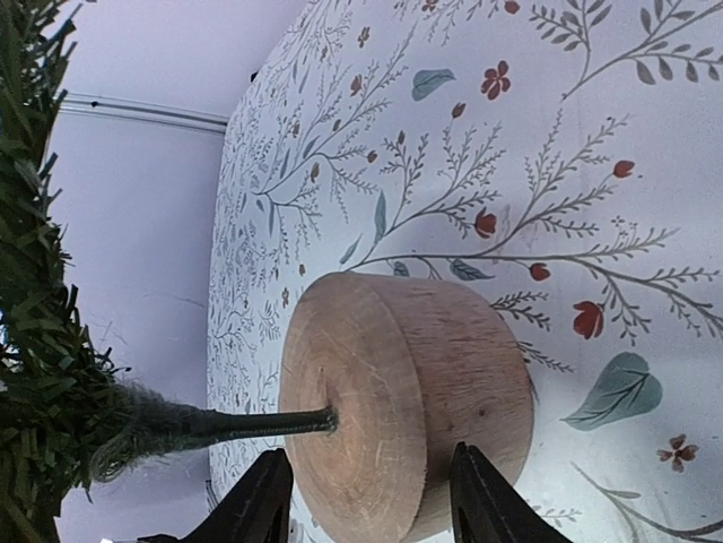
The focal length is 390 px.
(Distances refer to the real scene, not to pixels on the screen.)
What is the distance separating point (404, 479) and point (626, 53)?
148 millimetres

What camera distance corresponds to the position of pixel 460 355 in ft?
0.37

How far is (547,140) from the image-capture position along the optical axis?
0.12 meters

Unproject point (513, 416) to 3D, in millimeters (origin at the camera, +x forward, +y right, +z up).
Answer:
(111, 48, -47)

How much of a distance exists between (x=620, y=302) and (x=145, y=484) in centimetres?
84.2

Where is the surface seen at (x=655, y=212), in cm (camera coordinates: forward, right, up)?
(8.6, 8.2, 1.6)

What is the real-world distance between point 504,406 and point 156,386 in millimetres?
708

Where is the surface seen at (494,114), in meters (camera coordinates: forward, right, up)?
(0.141, 0.053, 0.062)

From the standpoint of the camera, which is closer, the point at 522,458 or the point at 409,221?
the point at 522,458

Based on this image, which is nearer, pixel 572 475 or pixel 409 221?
pixel 572 475

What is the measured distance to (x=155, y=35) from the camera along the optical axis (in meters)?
0.43

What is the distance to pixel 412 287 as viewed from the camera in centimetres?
13.1

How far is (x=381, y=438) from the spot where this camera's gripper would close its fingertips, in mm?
15

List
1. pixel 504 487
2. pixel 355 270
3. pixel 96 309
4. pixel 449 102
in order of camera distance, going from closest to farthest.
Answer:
pixel 504 487 → pixel 449 102 → pixel 355 270 → pixel 96 309

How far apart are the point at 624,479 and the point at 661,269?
0.203 ft

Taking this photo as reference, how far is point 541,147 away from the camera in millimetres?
121

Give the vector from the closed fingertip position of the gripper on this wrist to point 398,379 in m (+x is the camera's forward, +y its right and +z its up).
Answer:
(0.013, 0.009, 0.021)

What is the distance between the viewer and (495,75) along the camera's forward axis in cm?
14.0

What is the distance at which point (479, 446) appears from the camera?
103 mm

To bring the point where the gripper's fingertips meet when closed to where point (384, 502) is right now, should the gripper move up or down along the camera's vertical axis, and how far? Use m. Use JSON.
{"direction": "down", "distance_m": 0.020}

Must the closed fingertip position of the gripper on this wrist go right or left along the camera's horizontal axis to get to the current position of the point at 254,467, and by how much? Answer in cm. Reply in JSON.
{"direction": "left", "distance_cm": 2.7}

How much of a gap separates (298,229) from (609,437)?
258mm

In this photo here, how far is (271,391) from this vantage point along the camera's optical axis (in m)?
0.33

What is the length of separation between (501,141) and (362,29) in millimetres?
170

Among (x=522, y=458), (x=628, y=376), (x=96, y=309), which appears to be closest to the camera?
(x=628, y=376)

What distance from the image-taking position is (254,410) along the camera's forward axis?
380 millimetres

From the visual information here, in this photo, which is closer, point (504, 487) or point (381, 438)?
point (504, 487)
